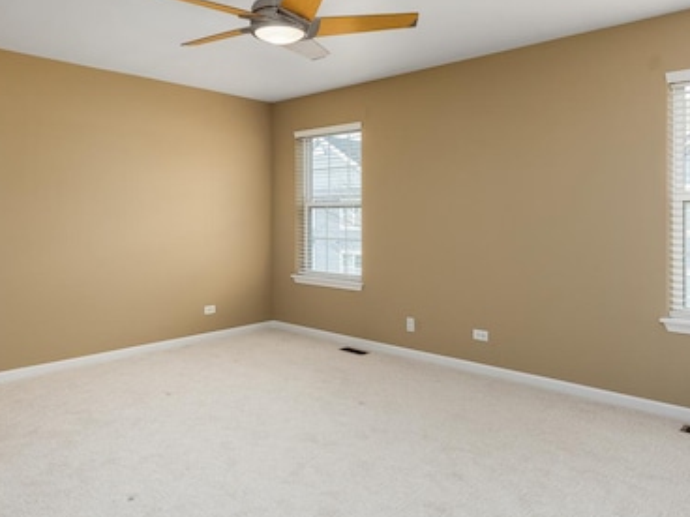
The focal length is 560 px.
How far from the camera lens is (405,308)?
5164 millimetres

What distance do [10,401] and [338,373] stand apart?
94.9 inches

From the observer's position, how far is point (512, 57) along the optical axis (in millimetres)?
4331

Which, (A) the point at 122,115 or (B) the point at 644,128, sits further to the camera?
(A) the point at 122,115

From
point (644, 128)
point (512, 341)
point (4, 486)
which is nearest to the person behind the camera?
point (4, 486)

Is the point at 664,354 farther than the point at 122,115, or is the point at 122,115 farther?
the point at 122,115

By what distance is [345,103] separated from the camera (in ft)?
18.0

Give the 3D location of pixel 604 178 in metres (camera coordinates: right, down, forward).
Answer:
(1.80, -0.56, 3.95)

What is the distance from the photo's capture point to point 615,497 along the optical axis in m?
2.73

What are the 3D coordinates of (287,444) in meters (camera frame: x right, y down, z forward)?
(-0.33, 1.06, 3.25)

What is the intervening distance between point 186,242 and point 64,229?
1188 mm

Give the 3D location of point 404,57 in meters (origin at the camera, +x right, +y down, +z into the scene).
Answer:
(0.48, -1.65, 4.48)

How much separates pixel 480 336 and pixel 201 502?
2.78m

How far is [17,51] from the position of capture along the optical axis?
165 inches

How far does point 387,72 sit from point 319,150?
1.24 metres

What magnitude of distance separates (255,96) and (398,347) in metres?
3.02

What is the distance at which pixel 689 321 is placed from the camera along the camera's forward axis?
12.0ft

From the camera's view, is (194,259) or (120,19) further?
(194,259)

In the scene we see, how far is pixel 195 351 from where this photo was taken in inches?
207

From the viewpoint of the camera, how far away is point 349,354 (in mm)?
5226

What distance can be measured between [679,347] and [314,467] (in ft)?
8.12

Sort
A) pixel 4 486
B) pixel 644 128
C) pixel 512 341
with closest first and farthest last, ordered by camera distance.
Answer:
pixel 4 486, pixel 644 128, pixel 512 341

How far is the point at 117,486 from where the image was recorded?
273 cm
